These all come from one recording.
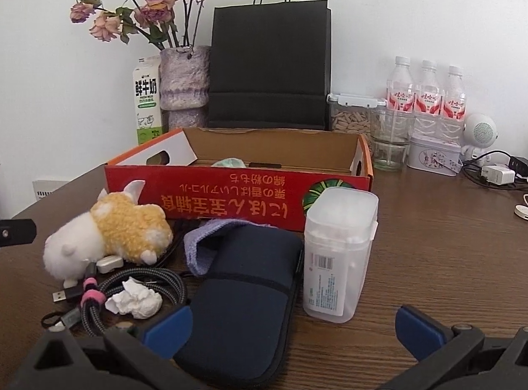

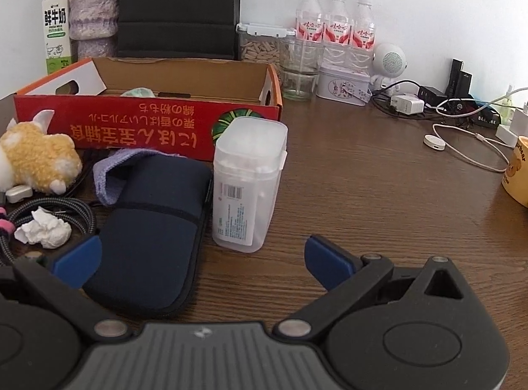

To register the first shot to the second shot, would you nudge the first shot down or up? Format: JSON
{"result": "up"}
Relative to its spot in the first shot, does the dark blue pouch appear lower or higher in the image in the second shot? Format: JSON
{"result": "higher"}
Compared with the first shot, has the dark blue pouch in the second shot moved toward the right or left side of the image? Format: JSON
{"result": "left"}
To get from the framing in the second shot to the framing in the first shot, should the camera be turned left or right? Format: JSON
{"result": "left"}
